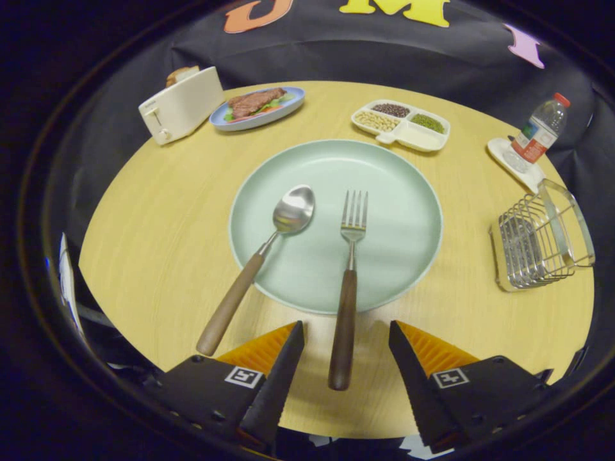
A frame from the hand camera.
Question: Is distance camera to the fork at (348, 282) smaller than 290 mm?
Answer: yes

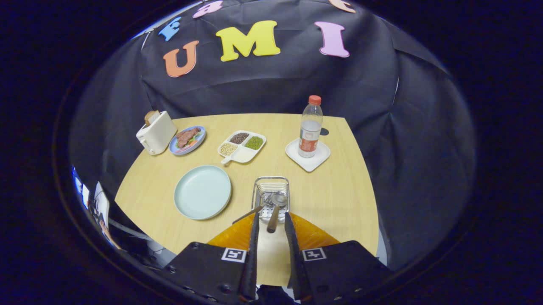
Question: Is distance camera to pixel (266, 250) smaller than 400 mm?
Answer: yes

